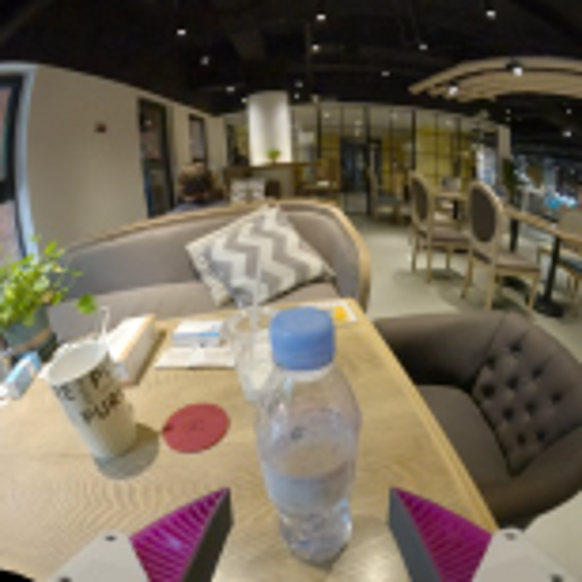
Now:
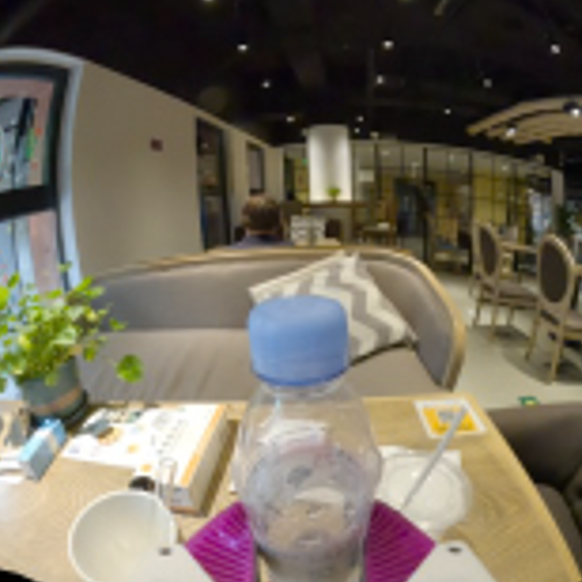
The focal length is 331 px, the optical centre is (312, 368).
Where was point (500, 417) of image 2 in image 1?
[391, 324]
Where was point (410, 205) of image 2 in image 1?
[357, 164]
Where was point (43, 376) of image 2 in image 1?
[22, 318]
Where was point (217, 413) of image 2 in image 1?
[146, 321]
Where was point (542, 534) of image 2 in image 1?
[393, 384]
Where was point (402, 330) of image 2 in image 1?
[319, 267]
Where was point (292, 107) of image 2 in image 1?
[232, 78]
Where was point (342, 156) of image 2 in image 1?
[281, 121]
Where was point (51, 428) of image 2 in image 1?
[29, 358]
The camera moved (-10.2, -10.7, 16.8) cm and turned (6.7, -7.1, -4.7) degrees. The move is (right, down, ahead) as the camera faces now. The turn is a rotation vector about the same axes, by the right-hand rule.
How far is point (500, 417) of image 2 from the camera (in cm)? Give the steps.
In image 1: (391, 324)
Lens distortion: too large to triangulate
Depth ≈ 64.5 cm
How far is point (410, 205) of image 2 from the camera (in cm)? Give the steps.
In image 1: (357, 164)
Lens distortion: too large to triangulate
Depth ≈ 547.9 cm
